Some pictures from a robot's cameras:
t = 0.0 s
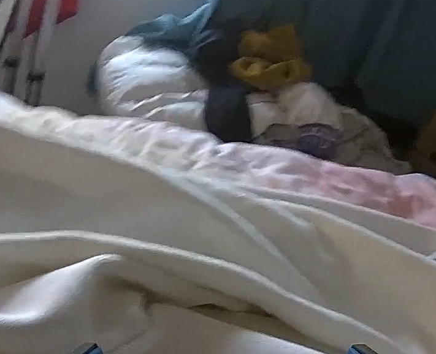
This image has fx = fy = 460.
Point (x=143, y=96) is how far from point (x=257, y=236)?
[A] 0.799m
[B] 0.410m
A
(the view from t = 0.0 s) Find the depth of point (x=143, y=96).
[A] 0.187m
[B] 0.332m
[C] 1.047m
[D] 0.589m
C
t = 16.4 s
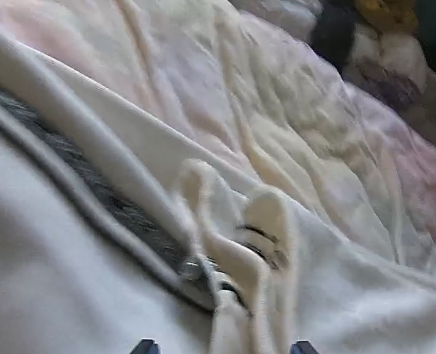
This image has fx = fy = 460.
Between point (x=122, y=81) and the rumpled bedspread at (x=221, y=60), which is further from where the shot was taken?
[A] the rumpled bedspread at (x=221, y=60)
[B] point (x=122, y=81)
A
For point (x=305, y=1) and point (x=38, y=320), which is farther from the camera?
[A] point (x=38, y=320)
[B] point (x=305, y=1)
B
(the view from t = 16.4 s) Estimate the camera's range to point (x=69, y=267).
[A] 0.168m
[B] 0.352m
A
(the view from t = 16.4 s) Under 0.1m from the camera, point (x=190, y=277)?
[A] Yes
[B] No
B
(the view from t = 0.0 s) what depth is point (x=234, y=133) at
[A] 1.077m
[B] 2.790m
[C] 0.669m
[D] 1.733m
A
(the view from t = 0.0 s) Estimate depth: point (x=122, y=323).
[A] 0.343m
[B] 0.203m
B
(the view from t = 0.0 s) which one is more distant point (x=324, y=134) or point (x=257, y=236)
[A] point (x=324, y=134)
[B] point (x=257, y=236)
A
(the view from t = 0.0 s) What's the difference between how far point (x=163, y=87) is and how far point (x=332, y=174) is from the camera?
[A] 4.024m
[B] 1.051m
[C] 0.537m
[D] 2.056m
C
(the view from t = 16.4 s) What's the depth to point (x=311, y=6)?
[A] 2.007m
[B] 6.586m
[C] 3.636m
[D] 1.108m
D
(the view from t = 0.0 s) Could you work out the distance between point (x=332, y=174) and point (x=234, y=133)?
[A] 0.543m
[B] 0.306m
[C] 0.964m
A
